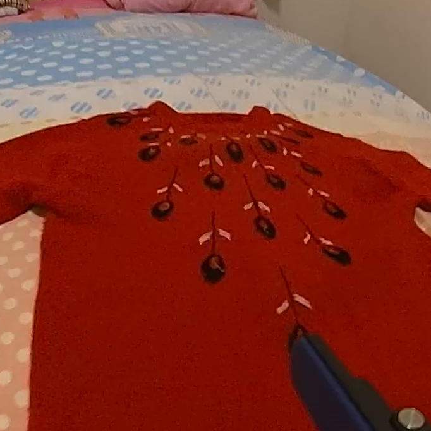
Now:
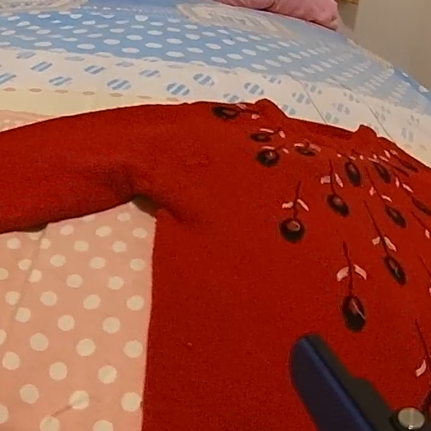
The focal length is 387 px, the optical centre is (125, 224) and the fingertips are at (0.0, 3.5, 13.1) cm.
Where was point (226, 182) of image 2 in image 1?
[108, 181]
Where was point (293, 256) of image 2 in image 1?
[160, 231]
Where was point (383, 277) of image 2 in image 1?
[250, 235]
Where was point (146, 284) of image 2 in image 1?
[36, 270]
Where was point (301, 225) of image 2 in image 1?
[171, 204]
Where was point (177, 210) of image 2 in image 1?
[63, 211]
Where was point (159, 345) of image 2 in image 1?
[43, 314]
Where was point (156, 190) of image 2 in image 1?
[48, 198]
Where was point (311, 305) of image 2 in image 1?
[172, 268]
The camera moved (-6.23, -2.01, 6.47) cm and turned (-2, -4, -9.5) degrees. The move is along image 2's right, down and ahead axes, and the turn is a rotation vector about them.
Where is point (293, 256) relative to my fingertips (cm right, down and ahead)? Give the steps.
In image 1: (160, 231)
Lens distortion: too large to triangulate
Depth: about 23.7 cm
Right of the camera: about 11.1 cm
Down from the camera: about 2.1 cm
From the fingertips = (right, down, depth) - fingertips = (11.1, 2.1, 23.7) - (0.0, 3.5, 13.1) = (11.1, -1.4, 10.6) cm
Would closing now pinch that exact spot? no
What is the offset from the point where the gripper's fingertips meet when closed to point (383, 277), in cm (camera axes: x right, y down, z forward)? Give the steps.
In image 1: (250, 235)
Lens distortion: too large to triangulate
Depth: about 22.5 cm
Right of the camera: about 18.1 cm
Down from the camera: about 3.7 cm
From the fingertips = (right, down, depth) - fingertips = (18.1, 3.7, 22.5) - (0.0, 3.5, 13.1) = (18.1, 0.2, 9.4) cm
Would closing now pinch that exact spot? no
